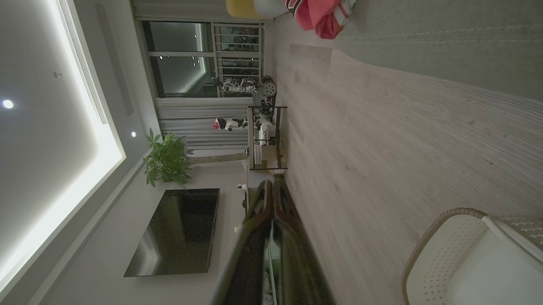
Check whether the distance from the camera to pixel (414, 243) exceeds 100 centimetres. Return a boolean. False
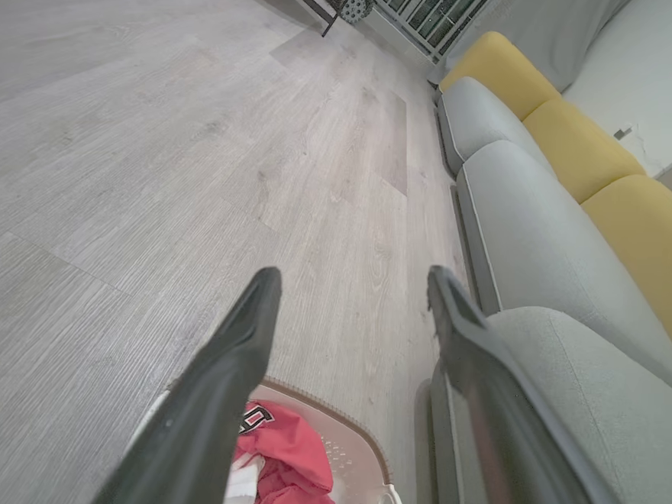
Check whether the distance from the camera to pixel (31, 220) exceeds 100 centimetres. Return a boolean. False
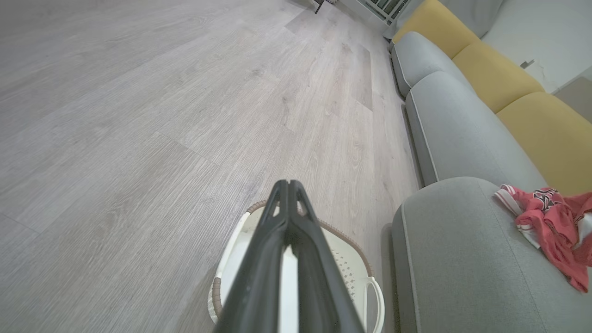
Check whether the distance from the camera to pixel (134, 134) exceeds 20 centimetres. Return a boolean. True
